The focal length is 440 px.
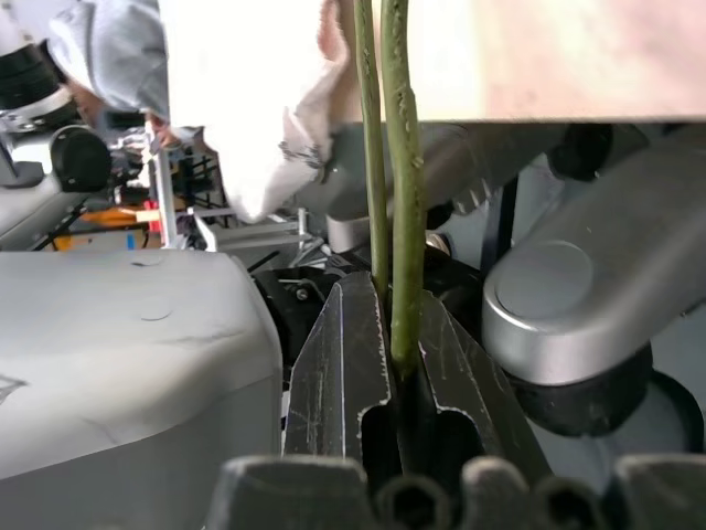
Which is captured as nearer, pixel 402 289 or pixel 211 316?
pixel 402 289

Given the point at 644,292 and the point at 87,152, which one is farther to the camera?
the point at 87,152

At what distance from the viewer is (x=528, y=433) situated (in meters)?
0.06

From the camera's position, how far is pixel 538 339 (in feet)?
0.76

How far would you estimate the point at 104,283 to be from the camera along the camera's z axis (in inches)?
9.49

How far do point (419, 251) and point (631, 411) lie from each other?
25.0 cm

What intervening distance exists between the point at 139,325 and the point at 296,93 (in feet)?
0.45

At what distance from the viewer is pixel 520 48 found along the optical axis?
11.2cm

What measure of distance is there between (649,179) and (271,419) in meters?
0.25

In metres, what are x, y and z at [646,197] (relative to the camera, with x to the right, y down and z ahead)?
(0.166, -0.038, 0.242)

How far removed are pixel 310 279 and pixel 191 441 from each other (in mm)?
145

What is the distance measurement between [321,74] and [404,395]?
140 mm

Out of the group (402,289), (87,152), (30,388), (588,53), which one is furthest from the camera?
(87,152)

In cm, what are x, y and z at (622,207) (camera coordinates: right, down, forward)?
(15.5, -3.3, 24.7)

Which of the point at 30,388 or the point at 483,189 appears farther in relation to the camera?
the point at 483,189

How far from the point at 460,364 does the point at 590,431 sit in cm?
23.7

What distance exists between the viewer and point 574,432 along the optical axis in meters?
0.25

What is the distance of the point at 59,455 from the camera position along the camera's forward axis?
17.4 cm

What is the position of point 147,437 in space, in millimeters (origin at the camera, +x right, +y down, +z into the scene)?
(-89, 76, 190)

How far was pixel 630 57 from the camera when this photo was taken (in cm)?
9.4

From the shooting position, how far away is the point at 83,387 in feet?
0.61

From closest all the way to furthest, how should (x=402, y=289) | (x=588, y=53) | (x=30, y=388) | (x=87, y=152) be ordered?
(x=402, y=289), (x=588, y=53), (x=30, y=388), (x=87, y=152)

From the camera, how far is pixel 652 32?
0.293ft
